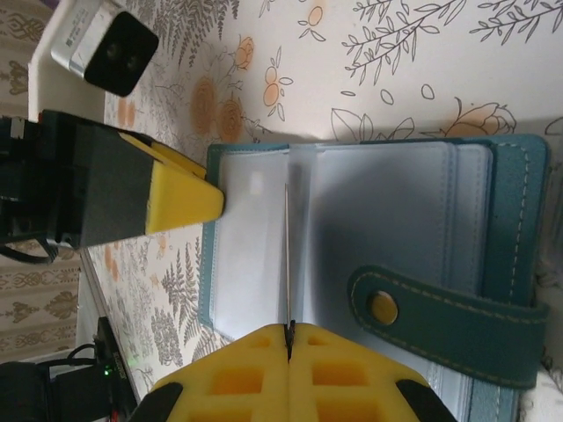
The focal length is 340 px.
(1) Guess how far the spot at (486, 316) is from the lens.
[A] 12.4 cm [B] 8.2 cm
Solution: B
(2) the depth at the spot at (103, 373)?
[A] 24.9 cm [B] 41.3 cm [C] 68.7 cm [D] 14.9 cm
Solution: B
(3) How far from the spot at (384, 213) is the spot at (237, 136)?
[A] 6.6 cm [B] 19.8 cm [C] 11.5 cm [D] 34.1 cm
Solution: C
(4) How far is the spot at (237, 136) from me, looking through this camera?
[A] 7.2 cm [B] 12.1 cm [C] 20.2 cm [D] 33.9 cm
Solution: C
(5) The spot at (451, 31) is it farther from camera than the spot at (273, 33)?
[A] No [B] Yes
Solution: A
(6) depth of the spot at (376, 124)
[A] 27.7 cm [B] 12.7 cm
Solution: B
